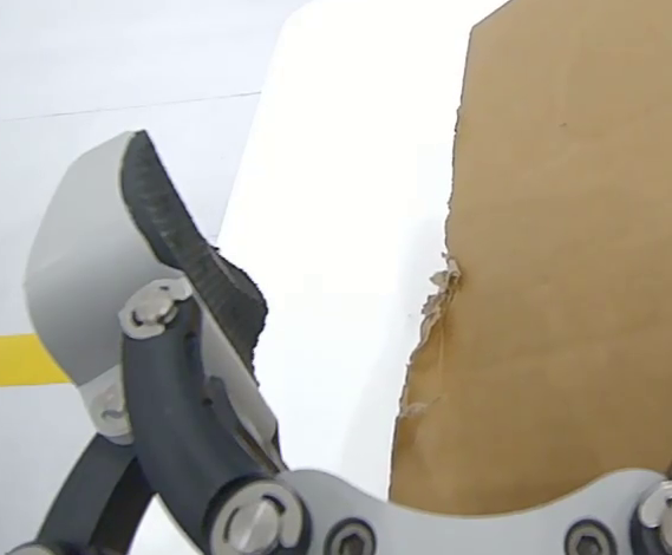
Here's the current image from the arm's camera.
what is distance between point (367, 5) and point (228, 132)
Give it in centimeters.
Roughly 105.1 cm.
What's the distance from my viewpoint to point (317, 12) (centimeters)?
Roughly 42.9 cm.
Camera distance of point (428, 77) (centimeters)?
Roughly 36.2 cm.
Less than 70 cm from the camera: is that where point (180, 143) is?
No.
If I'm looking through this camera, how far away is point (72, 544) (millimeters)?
Roughly 95 mm.
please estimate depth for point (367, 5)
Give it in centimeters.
Roughly 41.8 cm.
